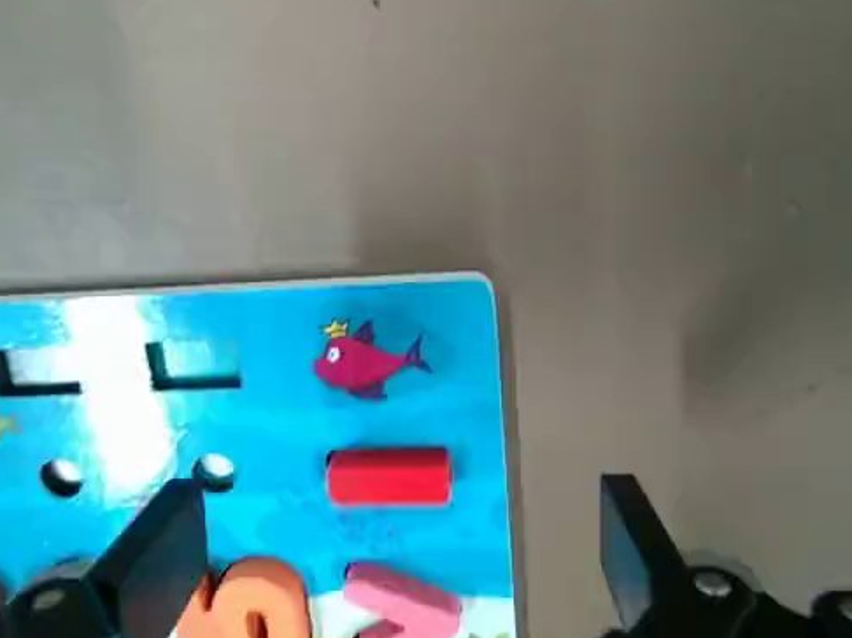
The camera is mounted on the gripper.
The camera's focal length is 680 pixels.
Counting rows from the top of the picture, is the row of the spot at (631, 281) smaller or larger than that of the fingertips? Smaller
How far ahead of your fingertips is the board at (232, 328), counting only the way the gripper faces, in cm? 2.7 cm
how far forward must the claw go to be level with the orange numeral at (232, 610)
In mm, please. 32 mm
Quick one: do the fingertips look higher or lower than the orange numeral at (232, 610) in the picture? Higher
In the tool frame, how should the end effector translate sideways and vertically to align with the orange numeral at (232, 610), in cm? Left by 5.3 cm and down by 5.5 cm
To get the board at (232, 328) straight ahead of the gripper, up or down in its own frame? Up
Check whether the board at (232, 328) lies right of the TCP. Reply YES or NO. NO
